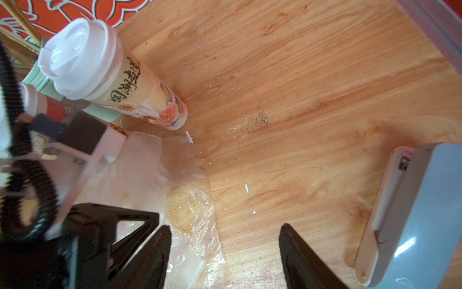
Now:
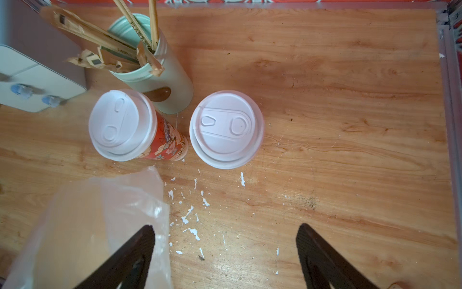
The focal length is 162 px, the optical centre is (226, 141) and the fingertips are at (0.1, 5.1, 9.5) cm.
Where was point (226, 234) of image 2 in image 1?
[190, 200]
